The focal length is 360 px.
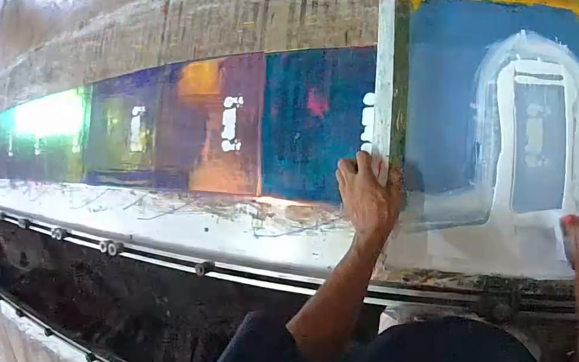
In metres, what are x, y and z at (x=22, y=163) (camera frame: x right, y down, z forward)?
(-1.043, -0.088, 1.118)

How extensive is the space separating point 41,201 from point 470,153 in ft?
4.193

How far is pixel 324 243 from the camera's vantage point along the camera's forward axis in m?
0.655

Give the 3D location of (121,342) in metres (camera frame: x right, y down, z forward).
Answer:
(-0.875, 0.779, 1.548)

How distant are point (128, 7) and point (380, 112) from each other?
77.3cm

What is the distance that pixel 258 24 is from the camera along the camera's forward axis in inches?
27.76

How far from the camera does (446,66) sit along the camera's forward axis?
0.558m

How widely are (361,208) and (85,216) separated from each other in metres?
0.809

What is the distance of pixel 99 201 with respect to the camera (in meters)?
0.910

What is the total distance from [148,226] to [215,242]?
0.206 m

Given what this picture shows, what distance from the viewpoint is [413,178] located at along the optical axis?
59.6 cm

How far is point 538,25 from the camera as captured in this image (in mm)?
489

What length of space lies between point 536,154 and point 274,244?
0.511 meters

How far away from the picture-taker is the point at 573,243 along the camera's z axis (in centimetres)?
41.5

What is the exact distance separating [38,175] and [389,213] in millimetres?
1180

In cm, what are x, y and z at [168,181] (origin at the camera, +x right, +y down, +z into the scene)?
(-28.5, -0.3, 81.2)

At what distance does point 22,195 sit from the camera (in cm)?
110.2

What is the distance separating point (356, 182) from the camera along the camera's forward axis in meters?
0.563
